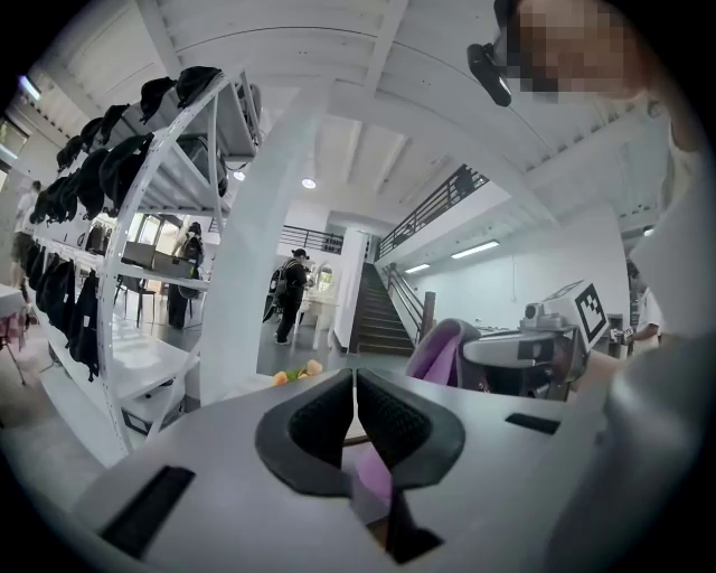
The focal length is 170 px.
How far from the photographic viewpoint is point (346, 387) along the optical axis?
9.5 cm

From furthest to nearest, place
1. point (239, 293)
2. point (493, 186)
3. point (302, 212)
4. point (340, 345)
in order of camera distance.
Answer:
point (302, 212), point (340, 345), point (493, 186), point (239, 293)

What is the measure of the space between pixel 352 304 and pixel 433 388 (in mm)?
2713

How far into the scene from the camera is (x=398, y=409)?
0.208ft

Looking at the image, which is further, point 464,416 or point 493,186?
point 493,186

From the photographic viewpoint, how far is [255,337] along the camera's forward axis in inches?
31.81

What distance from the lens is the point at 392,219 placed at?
5.84 meters

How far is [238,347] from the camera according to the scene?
655 millimetres

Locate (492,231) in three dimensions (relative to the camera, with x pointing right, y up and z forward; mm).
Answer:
(2555, 1035, 2506)

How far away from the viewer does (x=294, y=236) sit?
563.3 centimetres

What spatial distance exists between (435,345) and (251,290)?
2.438 feet

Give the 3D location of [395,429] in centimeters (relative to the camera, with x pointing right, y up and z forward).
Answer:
(2.0, -6.6, 6.4)

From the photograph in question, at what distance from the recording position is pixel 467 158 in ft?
4.05

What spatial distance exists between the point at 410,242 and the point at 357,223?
7.881 ft

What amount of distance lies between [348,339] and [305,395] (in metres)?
2.73

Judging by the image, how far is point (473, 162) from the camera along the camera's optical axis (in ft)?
4.08

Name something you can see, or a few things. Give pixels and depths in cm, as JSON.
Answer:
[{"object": "cloth", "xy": [436, 350], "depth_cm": 18.2}]

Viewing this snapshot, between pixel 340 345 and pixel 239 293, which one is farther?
pixel 340 345
